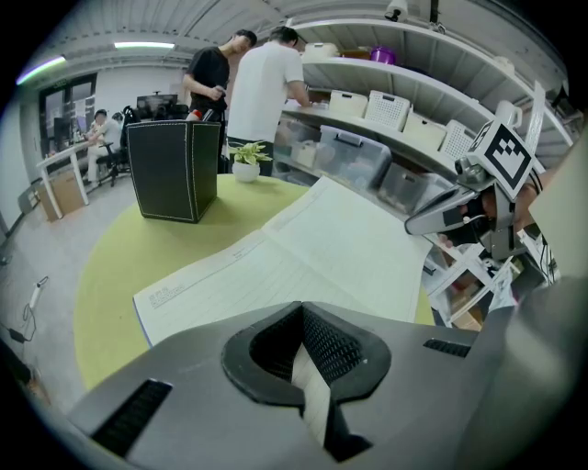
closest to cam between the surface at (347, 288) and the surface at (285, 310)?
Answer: The surface at (285, 310).
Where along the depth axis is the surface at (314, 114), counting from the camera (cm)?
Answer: 82.3 cm.
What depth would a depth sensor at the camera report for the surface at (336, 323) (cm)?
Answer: 7.1 cm.
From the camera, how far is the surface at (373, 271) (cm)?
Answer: 16.1 cm.
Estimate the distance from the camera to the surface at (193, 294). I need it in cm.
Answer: 9.1 cm.
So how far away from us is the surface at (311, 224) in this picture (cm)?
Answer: 19.7 cm.
